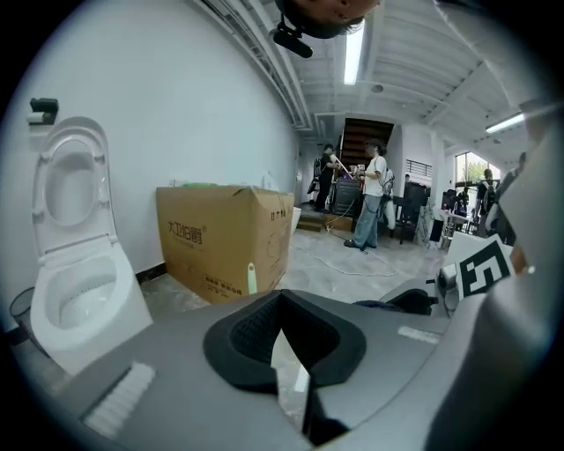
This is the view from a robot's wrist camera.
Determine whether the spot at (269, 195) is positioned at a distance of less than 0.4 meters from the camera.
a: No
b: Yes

a

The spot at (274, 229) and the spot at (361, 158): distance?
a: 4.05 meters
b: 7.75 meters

a

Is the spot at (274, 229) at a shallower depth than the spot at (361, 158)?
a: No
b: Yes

b

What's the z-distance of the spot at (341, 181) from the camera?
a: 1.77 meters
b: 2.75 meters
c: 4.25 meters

b

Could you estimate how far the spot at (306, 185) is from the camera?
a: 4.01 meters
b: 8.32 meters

a

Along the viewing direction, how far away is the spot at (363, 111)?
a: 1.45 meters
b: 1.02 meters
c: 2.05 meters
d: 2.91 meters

c

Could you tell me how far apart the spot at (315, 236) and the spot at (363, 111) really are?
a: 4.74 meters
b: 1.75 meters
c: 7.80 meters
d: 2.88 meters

d

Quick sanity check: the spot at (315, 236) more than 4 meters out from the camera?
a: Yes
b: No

b

